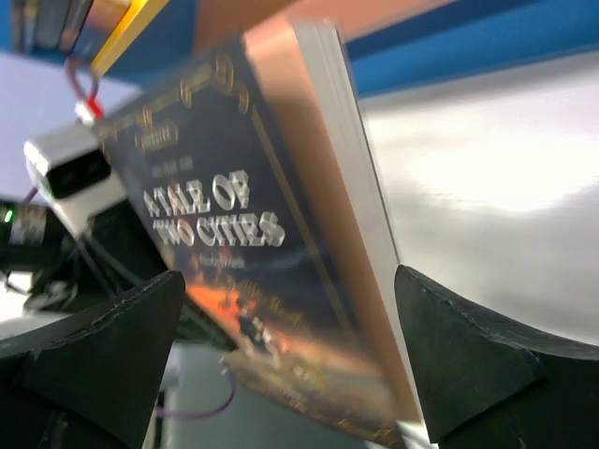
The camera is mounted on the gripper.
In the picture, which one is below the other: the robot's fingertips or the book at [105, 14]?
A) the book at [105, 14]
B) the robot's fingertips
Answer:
B
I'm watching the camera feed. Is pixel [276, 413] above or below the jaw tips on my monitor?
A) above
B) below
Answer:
B
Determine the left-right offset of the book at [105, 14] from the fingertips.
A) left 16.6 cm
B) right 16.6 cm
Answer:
A
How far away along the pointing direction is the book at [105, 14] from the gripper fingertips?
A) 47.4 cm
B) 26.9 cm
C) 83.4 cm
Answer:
B
